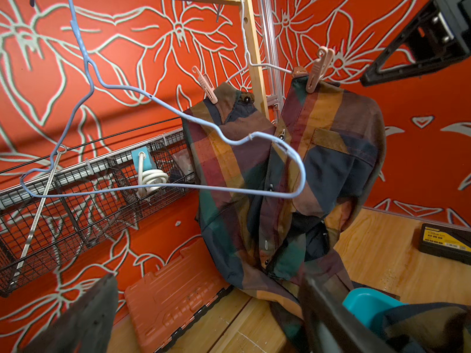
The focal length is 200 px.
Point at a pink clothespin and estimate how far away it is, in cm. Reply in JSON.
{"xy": [204, 81], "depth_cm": 39.9}
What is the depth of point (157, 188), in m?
0.366
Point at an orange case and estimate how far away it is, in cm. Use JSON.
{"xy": [173, 296], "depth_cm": 48.6}
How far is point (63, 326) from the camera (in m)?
0.063
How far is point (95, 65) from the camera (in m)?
0.444
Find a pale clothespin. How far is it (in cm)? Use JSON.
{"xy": [326, 53], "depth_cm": 26.2}
